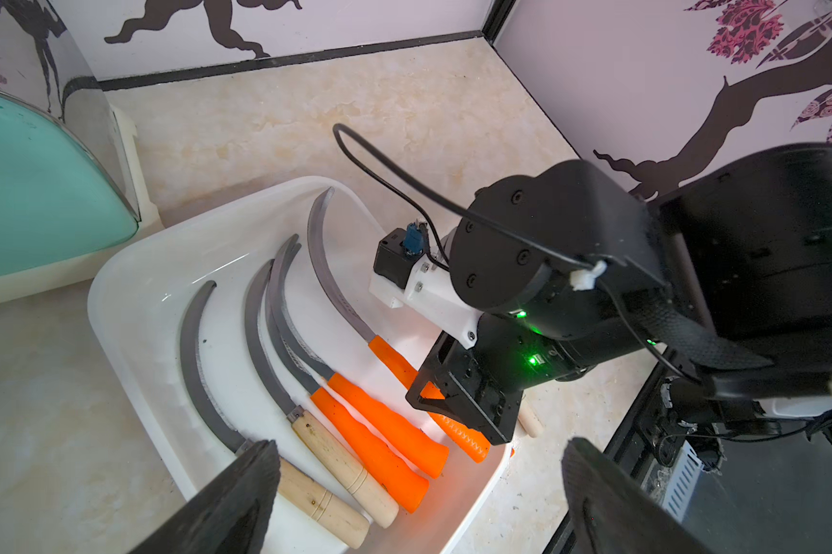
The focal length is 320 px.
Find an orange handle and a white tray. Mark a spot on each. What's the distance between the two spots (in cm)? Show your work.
Orange handle: pixel (405, 485), depth ≈ 31.0 cm
White tray: pixel (216, 247), depth ≈ 33.8 cm
Gap across the image ≈ 29.4 cm
Depth gap = 33.8 − 31.0 = 2.8 cm
Distance = √(gap across the image² + depth gap²) = √(29.4² + 2.8²) = 29.5 cm
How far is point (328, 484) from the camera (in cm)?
30.8
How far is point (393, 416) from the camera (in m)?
0.34
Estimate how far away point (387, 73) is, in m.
0.58
